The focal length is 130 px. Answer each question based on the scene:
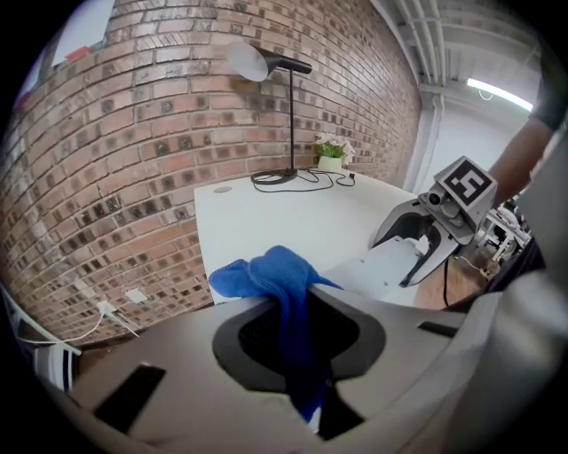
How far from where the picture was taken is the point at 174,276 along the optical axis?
0.47 m

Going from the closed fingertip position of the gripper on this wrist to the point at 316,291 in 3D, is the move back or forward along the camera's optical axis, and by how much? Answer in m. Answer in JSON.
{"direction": "back", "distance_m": 0.020}

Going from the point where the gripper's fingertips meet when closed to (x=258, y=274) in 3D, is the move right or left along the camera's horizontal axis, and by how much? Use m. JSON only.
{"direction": "left", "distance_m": 0.036}

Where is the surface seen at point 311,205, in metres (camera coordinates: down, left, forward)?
(-0.042, -0.044, 0.335)

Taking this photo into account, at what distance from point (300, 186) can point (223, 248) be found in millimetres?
329

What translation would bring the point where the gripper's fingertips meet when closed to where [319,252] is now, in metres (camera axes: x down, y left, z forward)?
(-0.006, -0.032, 0.092)

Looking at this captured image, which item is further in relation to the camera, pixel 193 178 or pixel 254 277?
pixel 193 178

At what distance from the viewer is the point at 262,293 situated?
9.0 centimetres

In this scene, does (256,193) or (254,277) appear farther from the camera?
(256,193)

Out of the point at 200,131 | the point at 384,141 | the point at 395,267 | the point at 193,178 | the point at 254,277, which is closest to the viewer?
the point at 254,277

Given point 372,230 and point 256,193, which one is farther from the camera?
point 256,193

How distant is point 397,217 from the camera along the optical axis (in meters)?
0.19

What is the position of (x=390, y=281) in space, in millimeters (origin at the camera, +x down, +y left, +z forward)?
(64, -104, 118)

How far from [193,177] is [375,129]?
137.9 cm

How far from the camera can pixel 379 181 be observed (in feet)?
2.05

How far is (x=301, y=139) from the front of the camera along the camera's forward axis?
588 millimetres

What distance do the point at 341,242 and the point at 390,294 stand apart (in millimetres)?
113

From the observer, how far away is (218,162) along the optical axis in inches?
16.72

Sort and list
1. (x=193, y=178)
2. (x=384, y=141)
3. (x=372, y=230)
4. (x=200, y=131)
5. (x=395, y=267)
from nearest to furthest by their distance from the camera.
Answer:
(x=395, y=267)
(x=372, y=230)
(x=200, y=131)
(x=193, y=178)
(x=384, y=141)

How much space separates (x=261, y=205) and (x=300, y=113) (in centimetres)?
50.5

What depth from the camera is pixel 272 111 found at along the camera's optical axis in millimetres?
441

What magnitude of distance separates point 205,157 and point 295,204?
36.1 centimetres

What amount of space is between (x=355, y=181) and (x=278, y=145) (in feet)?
1.25

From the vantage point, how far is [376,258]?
14.8 centimetres

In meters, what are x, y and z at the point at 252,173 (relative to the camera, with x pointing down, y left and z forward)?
(-0.204, 0.175, 0.528)

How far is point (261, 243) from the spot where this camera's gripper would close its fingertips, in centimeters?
11.9

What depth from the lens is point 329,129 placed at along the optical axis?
658mm
